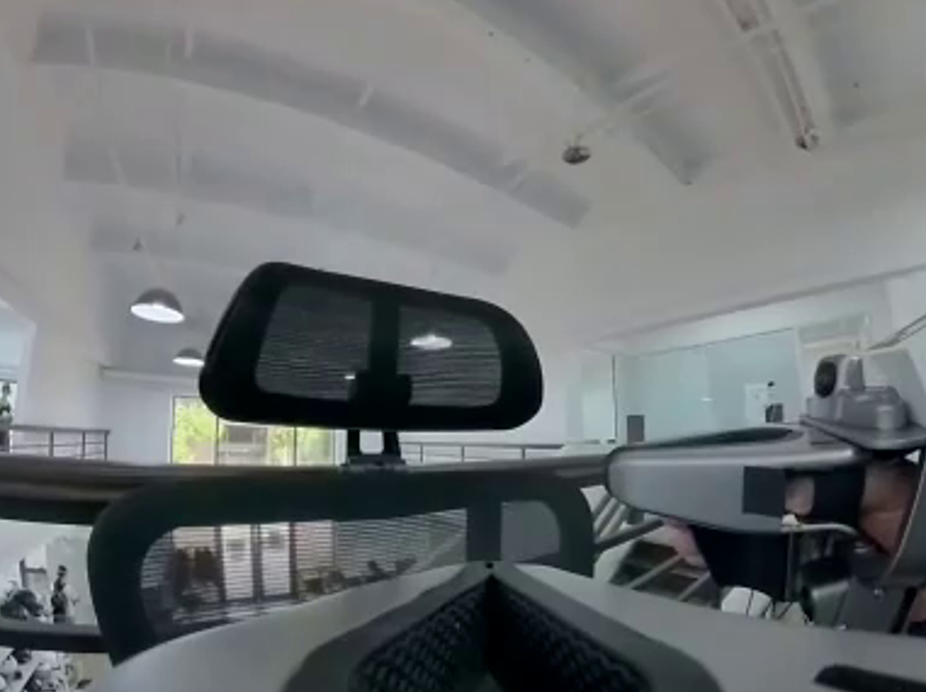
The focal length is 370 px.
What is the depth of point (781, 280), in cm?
263.6
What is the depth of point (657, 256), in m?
3.51
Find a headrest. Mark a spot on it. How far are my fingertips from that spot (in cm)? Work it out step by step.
Where the fingertips would meet: pixel (511, 548), depth ~ 11.0 cm
Headrest: pixel (373, 350), depth ~ 39.1 cm
Ahead = object depth - fingertip depth = 39.1 - 11.0 = 28.1 cm
Right of the fingertips ~ -13.2 cm
Down from the fingertips ~ -8.6 cm
Distance = sqrt(ahead**2 + right**2 + down**2) = sqrt(28.1**2 + (-13.2)**2 + (-8.6)**2) = 32.2 cm
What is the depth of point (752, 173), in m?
2.70
